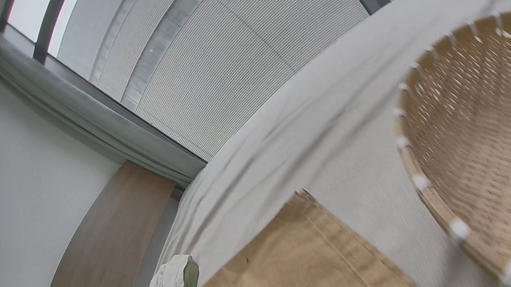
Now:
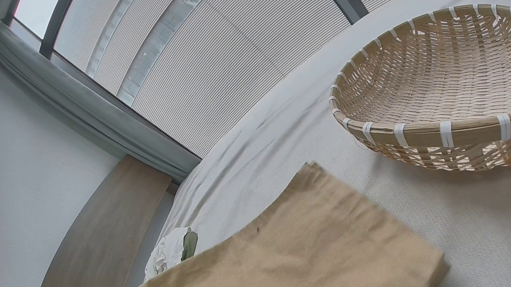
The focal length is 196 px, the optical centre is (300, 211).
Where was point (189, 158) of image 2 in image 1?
[193, 163]
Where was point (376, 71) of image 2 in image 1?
[446, 84]
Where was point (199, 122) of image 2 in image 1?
[203, 124]
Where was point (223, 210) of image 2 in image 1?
[226, 246]
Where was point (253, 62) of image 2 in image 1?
[260, 58]
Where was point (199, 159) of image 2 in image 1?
[204, 163]
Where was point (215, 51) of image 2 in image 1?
[218, 46]
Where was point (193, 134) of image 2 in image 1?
[197, 138]
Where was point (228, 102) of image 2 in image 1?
[233, 103]
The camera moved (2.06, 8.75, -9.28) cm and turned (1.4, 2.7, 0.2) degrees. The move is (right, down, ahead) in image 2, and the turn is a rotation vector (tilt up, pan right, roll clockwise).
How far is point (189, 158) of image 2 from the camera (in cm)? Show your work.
In image 1: (193, 163)
Lens distortion: too large to triangulate
Estimated depth ≈ 122.4 cm
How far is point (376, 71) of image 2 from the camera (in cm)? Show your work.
In image 1: (446, 84)
Lens distortion: too large to triangulate
Estimated depth ≈ 24.2 cm
